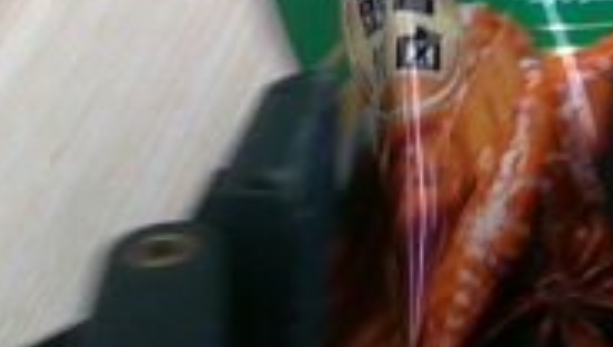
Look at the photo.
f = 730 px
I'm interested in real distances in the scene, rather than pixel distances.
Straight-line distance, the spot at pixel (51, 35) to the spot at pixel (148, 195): 3.3 cm.
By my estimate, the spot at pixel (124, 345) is 5.9 cm from the camera.
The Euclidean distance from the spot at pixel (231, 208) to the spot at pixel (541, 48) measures 5.5 cm.
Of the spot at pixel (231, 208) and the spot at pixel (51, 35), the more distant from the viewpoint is the spot at pixel (51, 35).
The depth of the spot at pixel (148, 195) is 11.6 cm.
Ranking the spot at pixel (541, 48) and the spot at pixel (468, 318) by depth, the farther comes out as the spot at pixel (541, 48).
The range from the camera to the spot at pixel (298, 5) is 11.0 cm.
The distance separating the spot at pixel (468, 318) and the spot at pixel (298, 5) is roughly 5.5 cm.
